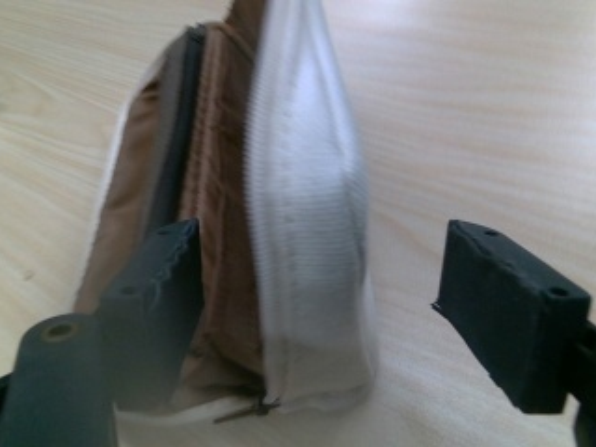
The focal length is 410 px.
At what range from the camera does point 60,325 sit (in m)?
0.066

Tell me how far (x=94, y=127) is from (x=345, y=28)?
19.1 cm

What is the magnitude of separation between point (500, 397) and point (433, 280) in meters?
0.049

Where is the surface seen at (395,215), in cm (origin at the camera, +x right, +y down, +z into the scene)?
(4.6, -0.4, 19.3)

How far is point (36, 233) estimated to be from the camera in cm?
21.7

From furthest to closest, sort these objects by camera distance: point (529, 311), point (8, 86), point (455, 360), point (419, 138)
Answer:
point (8, 86) → point (419, 138) → point (455, 360) → point (529, 311)

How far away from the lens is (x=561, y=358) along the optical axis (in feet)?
0.236

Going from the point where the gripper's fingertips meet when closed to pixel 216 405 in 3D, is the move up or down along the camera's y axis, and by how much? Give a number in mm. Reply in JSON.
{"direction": "down", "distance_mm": 59}

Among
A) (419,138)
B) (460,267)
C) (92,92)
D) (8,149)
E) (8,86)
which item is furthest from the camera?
(8,86)

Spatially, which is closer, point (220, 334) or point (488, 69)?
point (220, 334)

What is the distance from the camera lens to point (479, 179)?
198 millimetres

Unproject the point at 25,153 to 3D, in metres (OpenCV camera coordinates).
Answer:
(-0.182, -0.047, 0.263)

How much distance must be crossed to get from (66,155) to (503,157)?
0.842 ft

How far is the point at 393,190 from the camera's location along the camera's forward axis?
7.93 inches

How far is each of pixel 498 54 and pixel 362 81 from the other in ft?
0.279

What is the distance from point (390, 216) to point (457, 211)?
31mm

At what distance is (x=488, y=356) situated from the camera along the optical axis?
8.5 centimetres

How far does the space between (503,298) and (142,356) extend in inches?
2.66

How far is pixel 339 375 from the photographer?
5.21 inches

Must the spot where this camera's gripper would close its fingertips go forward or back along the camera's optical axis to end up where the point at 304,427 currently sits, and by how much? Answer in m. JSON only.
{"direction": "forward", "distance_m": 0.032}

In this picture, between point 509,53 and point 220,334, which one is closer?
point 220,334

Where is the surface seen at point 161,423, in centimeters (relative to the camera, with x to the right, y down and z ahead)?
(-5.1, 7.5, 15.0)

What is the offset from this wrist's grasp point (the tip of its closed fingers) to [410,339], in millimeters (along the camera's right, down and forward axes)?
(38, 39, 45)

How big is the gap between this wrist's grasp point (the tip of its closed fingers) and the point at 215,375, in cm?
6.1

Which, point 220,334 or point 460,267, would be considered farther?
point 220,334

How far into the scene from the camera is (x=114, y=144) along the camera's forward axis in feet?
0.833

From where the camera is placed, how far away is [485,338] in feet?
0.282
